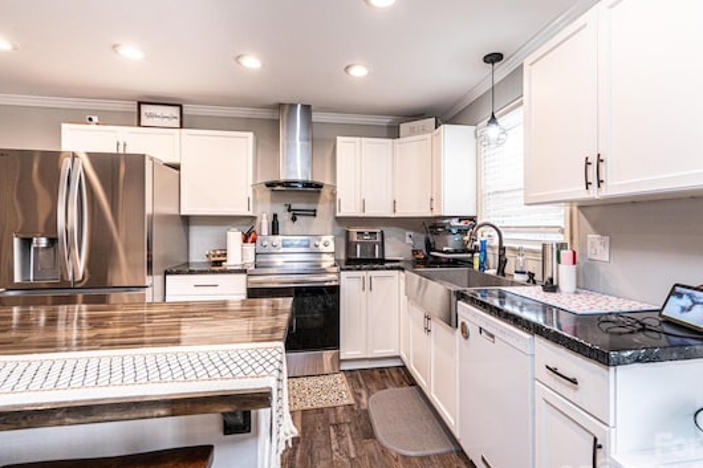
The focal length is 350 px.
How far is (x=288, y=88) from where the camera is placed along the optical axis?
9.57 ft

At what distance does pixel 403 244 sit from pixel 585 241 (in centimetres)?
205

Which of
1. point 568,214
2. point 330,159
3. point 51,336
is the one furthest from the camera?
point 330,159

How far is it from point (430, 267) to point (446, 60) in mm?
1580

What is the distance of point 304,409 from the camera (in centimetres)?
243

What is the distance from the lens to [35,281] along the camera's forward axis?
2.54 meters

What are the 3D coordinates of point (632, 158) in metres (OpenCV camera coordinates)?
(0.98, -0.26, 1.16)

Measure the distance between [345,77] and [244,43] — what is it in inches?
31.0

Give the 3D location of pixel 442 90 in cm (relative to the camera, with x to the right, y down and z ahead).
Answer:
(78, -123, 292)

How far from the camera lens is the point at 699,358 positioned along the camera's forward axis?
0.93m

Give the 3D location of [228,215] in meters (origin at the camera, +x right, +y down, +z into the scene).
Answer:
(-1.14, -0.18, 3.34)

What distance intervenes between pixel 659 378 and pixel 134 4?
2.69 metres

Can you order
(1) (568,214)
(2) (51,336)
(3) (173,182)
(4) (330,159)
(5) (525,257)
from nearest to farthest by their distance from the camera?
(2) (51,336) → (1) (568,214) → (5) (525,257) → (3) (173,182) → (4) (330,159)

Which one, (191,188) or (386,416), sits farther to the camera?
(191,188)

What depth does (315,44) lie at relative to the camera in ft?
7.27

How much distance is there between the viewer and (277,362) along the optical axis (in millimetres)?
909

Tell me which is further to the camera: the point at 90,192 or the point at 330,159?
the point at 330,159

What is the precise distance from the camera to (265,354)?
0.96 meters

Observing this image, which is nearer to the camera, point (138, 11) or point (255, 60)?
point (138, 11)

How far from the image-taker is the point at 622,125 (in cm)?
120

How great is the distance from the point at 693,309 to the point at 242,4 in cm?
232

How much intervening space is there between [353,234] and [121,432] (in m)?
2.51

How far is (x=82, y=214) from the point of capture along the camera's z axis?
253 centimetres
